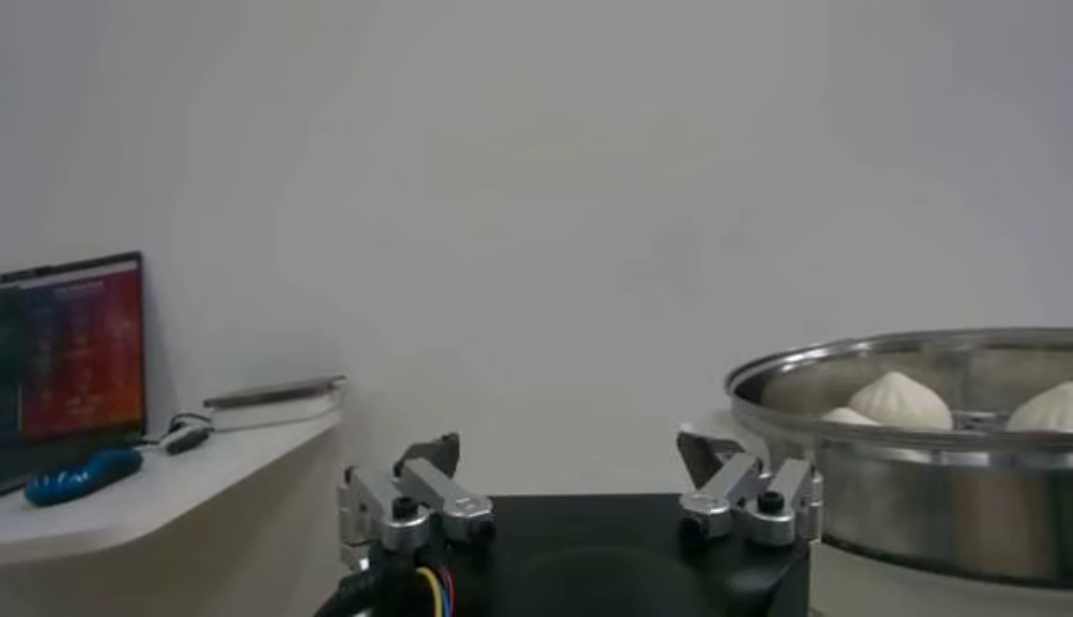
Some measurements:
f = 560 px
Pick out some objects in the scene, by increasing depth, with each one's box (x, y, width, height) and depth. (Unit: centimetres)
1. metal steamer pot: [726, 329, 347, 259], 25.8 cm
2. white steamed bun: [1006, 382, 67, 49], 37.7 cm
3. white steamed bun: [822, 407, 57, 19], 38.6 cm
4. white steamed bun: [848, 372, 104, 57], 40.9 cm
5. blue computer mouse: [25, 448, 118, 58], 47.4 cm
6. gray flat device: [203, 376, 142, 33], 64.7 cm
7. laptop: [0, 253, 146, 240], 68.1 cm

